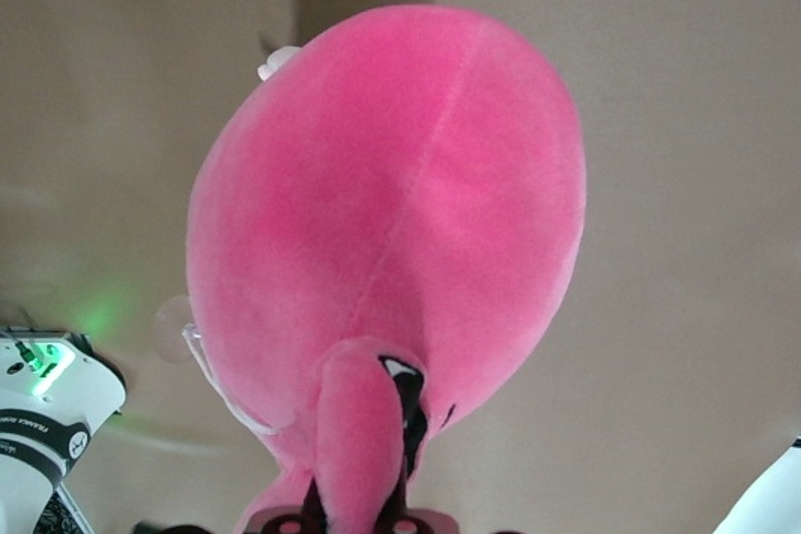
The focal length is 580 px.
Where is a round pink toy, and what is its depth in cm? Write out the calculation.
Location: (394, 209)
Opposite edges: (193, 186), (507, 379)
Size in pixels = sqrt((507 - 193)^2 + (379 - 186)^2) = 369 px
Actual size ≈ 13.1 cm
Distance from the camera = focal length * actual size / size in pixels = 580 * 13.1 / 369 = 20.6 cm
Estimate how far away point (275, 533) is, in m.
0.12
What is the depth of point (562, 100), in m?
0.21
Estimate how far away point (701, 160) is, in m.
0.54
